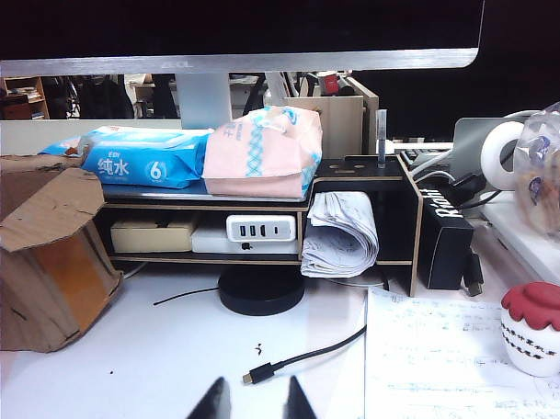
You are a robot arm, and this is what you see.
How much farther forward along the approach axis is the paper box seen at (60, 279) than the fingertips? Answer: 225 millimetres
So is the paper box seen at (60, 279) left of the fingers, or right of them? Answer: left
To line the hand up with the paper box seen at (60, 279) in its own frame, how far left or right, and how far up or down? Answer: left 209 millimetres, down 160 millimetres
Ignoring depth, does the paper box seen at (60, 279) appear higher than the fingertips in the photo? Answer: yes
